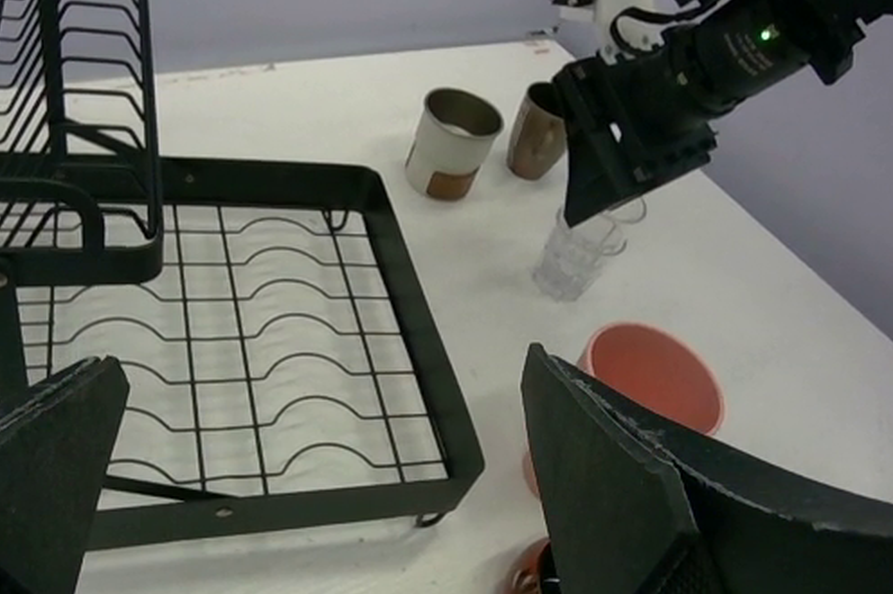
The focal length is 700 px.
toward the salmon-pink tumbler, the camera-relative depth direction for the small brown cup at (541, 130): closer
Carrying the salmon-pink tumbler to the cream-and-brown cup at (454, 143) means a horizontal move to the left in the frame.
Toward the salmon-pink tumbler, the small brown cup at (541, 130) must move in the image in this vertical direction: down.
